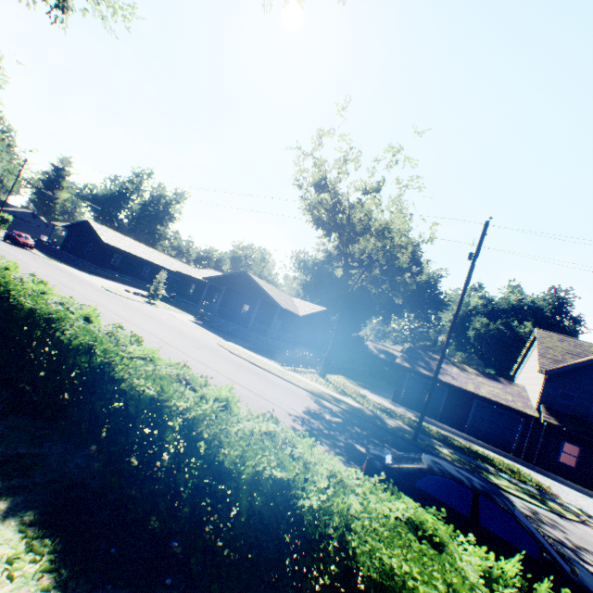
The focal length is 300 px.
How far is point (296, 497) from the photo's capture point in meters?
3.32

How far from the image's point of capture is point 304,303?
3816 centimetres

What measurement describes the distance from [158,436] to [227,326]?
1028 inches

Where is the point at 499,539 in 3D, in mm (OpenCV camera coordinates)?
(3620, 4329, 5277)

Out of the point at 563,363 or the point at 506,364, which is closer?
the point at 563,363

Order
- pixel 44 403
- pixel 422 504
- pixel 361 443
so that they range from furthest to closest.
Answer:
1. pixel 361 443
2. pixel 422 504
3. pixel 44 403

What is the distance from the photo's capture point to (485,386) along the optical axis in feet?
83.6

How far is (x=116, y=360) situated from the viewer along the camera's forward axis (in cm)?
545

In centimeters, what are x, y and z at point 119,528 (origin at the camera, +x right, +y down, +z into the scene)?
(-228, 298, 381)

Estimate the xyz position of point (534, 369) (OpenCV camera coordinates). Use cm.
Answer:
(2117, 648, 2641)

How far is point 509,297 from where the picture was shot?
62.7 m

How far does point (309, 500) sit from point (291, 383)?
14.8 m

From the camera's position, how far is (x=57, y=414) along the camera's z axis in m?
5.31

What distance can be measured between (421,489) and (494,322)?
61916mm

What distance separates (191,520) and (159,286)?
31.8 m

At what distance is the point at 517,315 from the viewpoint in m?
58.1

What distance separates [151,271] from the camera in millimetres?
48125

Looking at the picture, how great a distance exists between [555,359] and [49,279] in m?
39.6

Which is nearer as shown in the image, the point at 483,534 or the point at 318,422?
the point at 483,534

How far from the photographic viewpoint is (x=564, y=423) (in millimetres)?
21406

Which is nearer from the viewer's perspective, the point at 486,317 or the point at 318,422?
the point at 318,422

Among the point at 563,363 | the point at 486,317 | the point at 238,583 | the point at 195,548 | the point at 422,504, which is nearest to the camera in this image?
the point at 238,583

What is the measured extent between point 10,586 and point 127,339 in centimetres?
369
